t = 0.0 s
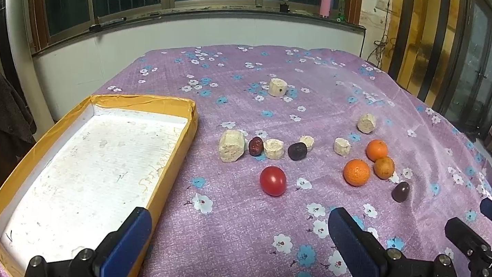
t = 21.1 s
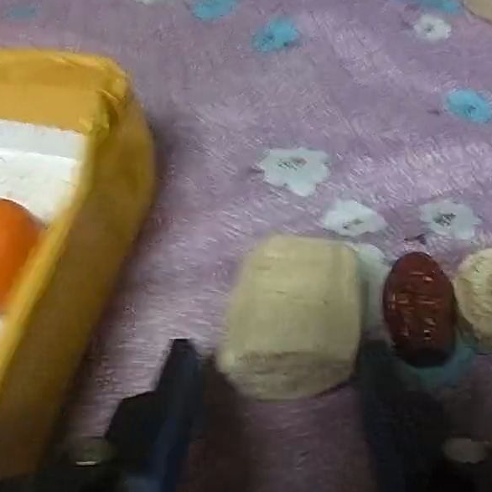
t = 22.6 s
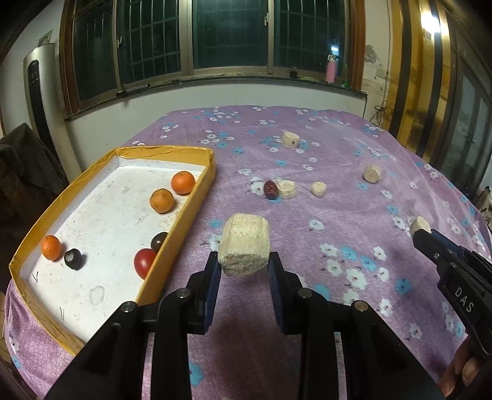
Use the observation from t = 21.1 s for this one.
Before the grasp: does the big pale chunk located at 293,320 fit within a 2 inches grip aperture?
yes

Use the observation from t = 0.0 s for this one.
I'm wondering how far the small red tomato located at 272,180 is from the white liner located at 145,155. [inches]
It comes to 6.6 inches.

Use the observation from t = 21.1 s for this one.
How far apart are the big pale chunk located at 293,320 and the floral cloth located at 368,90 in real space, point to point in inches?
Somewhere around 4.4 inches.

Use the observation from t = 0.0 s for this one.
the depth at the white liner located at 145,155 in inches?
10.3 inches from the camera.

